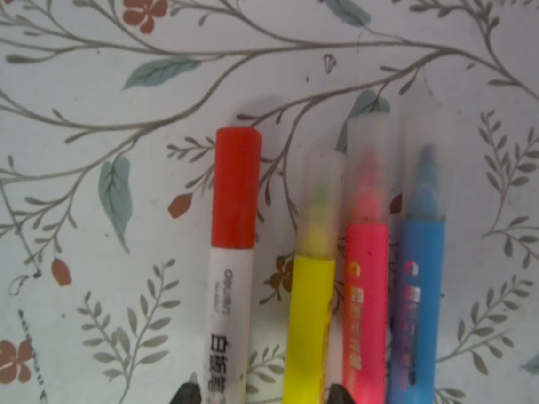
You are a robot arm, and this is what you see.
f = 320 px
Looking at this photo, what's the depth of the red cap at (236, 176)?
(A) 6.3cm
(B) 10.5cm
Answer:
B
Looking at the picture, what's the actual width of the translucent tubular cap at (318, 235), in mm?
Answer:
13mm.
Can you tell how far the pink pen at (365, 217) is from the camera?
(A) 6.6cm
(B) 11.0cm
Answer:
B
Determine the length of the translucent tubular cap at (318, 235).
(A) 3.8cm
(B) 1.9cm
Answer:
A
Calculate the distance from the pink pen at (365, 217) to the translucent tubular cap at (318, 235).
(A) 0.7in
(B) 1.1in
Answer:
A
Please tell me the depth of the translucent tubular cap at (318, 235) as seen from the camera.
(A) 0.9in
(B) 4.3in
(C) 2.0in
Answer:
B
